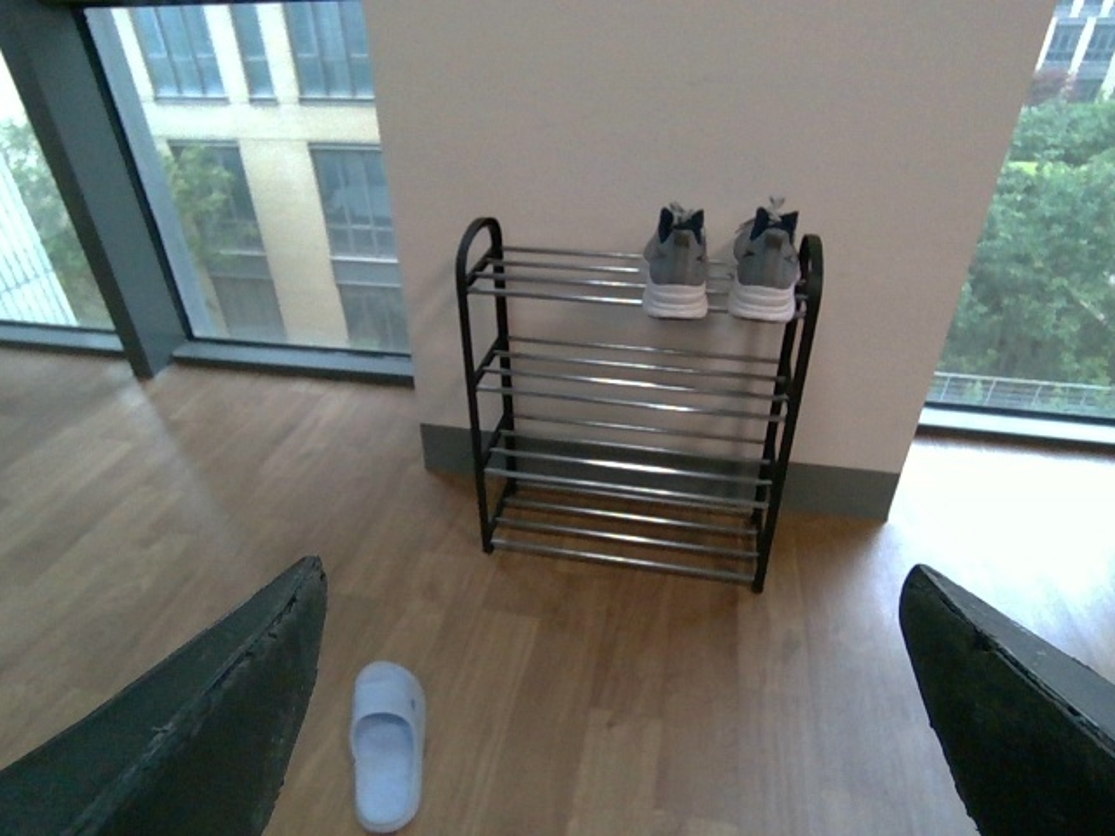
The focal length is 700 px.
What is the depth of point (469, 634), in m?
1.026
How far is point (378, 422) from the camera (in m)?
1.543
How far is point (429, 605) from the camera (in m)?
1.073
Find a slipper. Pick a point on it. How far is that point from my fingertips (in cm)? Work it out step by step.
Where the fingertips would meet: pixel (612, 582), depth ≈ 10.0 cm
Slipper: pixel (387, 741), depth ≈ 87.3 cm
Forward = object depth - fingertip depth = 87.3 - 10.0 = 77.3 cm
Right of the fingertips ≈ -22.3 cm
Down from the fingertips ≈ 37.6 cm
Distance = √(forward² + right² + down²) = √(77.3² + (-22.3)² + 37.6²) = 88.8 cm
